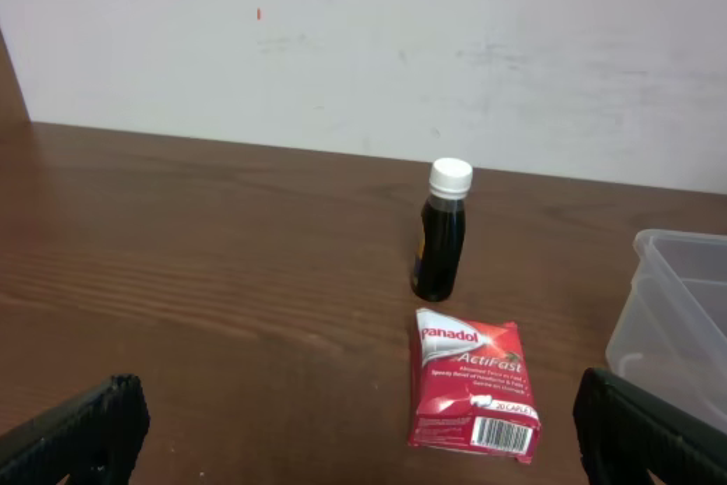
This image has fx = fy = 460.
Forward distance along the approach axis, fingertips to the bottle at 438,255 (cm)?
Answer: ~23.3 centimetres
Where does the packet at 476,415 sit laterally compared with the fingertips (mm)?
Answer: right by 70 millimetres
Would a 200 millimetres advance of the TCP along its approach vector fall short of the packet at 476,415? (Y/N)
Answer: N
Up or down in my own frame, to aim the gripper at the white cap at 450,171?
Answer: down
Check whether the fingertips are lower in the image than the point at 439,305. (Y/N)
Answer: Y
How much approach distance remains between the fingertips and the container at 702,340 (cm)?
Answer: ~10.7 centimetres
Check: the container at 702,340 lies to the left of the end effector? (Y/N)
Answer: N
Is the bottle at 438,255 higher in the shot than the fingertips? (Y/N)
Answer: Y
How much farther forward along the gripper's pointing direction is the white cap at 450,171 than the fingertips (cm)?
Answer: ~23.6 centimetres
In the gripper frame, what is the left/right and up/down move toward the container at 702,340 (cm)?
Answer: right by 17.5 centimetres, down by 7.3 centimetres
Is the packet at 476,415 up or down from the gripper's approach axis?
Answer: down
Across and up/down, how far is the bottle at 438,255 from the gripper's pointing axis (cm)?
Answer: right by 6.7 centimetres, down by 9.4 centimetres
